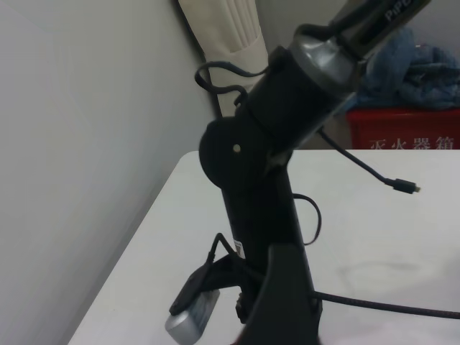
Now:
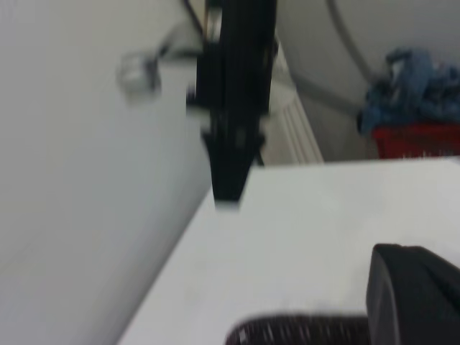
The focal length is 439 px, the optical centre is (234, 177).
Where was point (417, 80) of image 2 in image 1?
[398, 61]
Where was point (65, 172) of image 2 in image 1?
out of view
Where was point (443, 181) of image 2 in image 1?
[435, 172]
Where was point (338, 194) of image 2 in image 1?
[320, 182]
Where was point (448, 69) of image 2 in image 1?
[431, 51]
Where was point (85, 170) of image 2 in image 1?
[22, 144]
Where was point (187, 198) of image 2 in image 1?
[147, 178]
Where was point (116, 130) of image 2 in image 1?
[64, 96]
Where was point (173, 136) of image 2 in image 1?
[133, 108]
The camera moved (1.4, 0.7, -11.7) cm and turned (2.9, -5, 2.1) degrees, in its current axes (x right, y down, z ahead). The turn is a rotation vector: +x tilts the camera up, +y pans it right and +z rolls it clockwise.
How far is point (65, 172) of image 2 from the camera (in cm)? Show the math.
Match in image 1: out of view, so can't triangulate
Depth by eye ≈ 76.0 cm
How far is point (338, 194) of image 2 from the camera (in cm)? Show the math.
Match in image 1: (320, 182)
Lens distortion: small
Without the rotation = (320, 182) rotated by (-2.9, 5, -2.1) degrees = (361, 201)
Shift in x = 361 − 338 = 23 px
Pixels from centre = 361 − 234 = 127 px
Depth = (focal length × move right − pixels from centre × move ahead) ÷ shift = (439 × 1.4 − 127 × (-11.7)) ÷ 23 = (614.6 − (-1485.9)) ÷ 23 = 2100.5 ÷ 23 = 91.3 cm
